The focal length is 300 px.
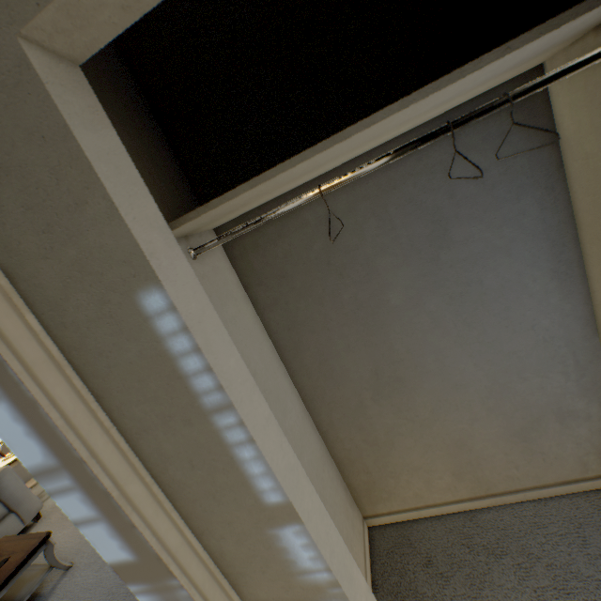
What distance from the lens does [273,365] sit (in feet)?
4.30

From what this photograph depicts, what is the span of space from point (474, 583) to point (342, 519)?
1.93 ft

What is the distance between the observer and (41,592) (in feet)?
7.44

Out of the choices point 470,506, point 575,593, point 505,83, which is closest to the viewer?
point 505,83

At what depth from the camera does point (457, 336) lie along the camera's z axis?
1.25 metres

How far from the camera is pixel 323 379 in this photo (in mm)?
1410

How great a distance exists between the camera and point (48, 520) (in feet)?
10.2

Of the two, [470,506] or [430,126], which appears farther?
[470,506]

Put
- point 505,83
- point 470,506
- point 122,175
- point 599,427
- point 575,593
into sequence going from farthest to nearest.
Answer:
point 470,506
point 599,427
point 575,593
point 505,83
point 122,175

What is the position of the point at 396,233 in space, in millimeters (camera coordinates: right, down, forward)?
(369, -257, 1151)

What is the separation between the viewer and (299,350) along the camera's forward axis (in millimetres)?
1379

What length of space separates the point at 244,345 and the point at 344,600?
0.79 meters

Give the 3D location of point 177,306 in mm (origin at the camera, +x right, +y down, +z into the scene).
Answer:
(-242, 12, 589)

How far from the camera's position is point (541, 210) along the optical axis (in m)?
1.06

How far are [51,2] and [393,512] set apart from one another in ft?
7.07

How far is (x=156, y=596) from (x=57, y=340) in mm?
675

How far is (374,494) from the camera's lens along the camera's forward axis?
1597mm

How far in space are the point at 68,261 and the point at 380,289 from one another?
1.01 m

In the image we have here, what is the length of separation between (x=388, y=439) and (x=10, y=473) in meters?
3.90

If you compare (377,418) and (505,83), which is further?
(377,418)

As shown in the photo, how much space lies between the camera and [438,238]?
114 cm

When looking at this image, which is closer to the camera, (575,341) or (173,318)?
(173,318)

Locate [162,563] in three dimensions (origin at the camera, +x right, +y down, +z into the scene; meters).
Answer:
(-0.32, 0.61, 0.69)
